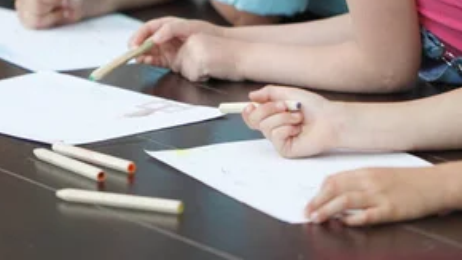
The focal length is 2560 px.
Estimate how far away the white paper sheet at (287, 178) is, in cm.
230.5
